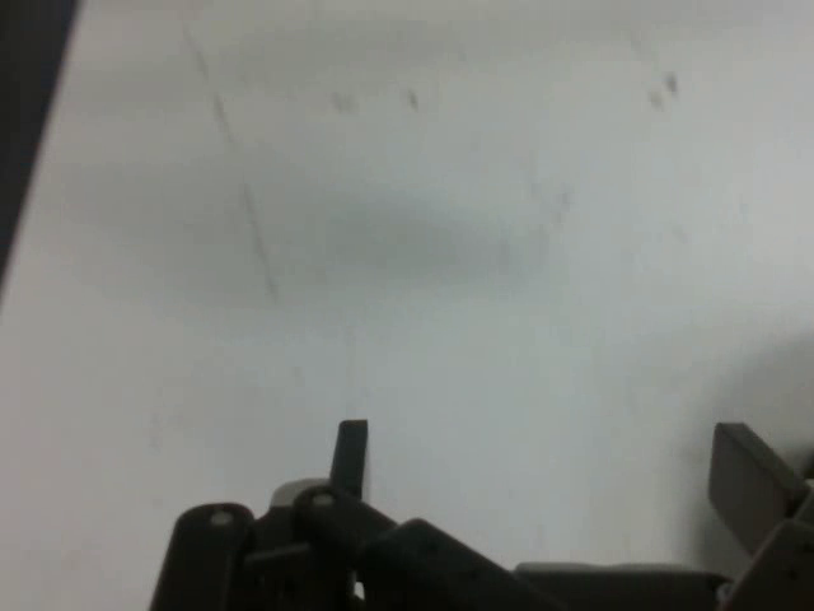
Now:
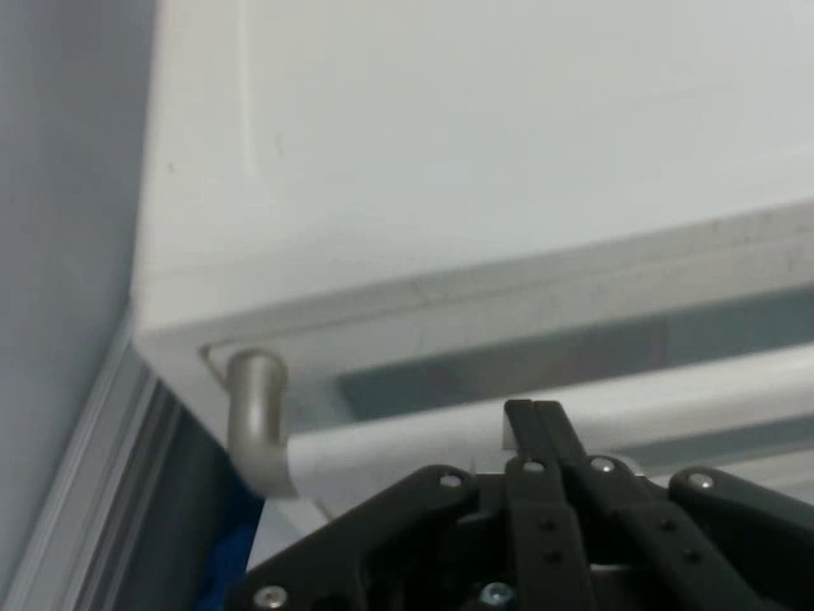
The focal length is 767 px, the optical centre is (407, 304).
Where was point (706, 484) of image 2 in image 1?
moved
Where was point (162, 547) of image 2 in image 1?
out of view
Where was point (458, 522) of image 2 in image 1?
moved
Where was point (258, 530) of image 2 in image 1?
out of view
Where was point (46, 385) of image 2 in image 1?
out of view
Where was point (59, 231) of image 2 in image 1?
out of view
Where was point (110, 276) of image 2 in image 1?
out of view
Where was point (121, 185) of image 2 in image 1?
out of view
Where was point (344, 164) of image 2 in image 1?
out of view
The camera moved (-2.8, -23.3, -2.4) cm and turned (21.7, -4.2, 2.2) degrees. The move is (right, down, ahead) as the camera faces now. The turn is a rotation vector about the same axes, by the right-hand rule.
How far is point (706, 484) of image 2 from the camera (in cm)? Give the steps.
In image 1: it moved, so can't triangulate
Estimated depth ≈ 13.3 cm
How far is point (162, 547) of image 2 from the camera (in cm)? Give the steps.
In image 1: out of view, so can't triangulate
Estimated depth ≈ 71.5 cm
